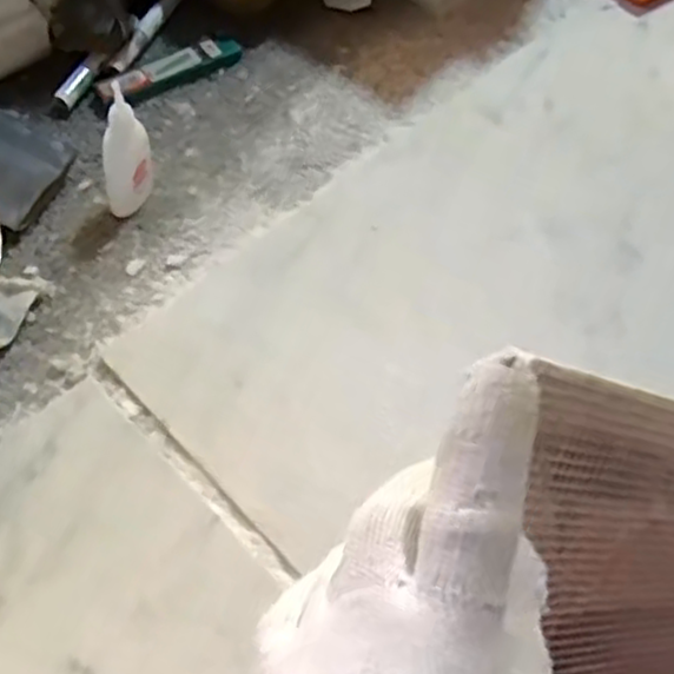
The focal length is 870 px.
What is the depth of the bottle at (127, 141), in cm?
54.8
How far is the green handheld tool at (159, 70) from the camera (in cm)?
65.0
